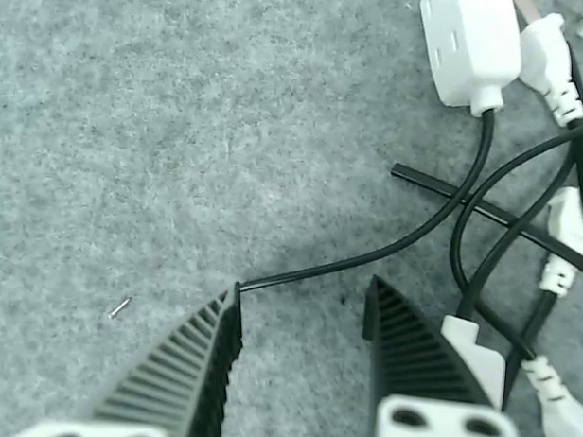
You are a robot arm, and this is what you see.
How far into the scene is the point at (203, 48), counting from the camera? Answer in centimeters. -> 15.5 cm
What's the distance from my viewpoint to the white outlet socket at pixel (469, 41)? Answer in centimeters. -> 13.9 cm
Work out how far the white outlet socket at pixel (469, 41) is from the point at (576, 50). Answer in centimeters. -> 5.0 cm
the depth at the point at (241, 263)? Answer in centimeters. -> 15.3 cm
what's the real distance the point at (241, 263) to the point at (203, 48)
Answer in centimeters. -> 7.9 cm
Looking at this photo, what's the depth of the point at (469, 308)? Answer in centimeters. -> 14.8 cm
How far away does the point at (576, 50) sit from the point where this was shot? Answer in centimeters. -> 15.8 cm
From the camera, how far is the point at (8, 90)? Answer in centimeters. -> 15.3 cm
